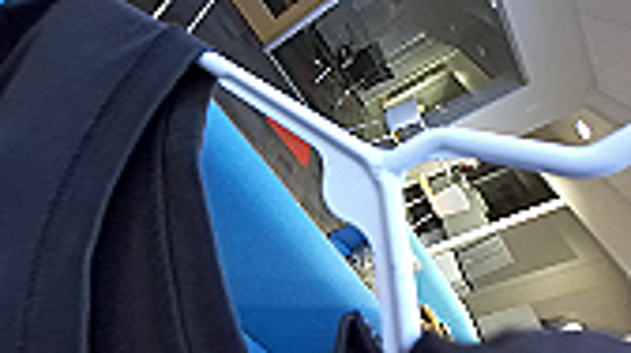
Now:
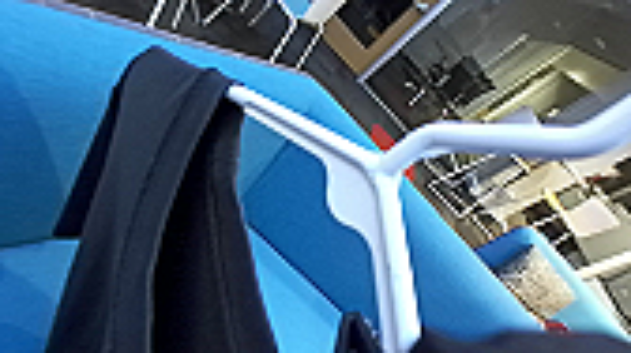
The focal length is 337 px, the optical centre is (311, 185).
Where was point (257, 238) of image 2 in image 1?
hidden
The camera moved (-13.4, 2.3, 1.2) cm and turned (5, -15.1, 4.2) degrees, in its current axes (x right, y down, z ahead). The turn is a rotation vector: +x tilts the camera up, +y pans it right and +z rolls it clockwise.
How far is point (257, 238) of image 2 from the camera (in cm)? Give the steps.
Same point in image 1: hidden, so can't triangulate
Estimated depth ≈ 82.2 cm
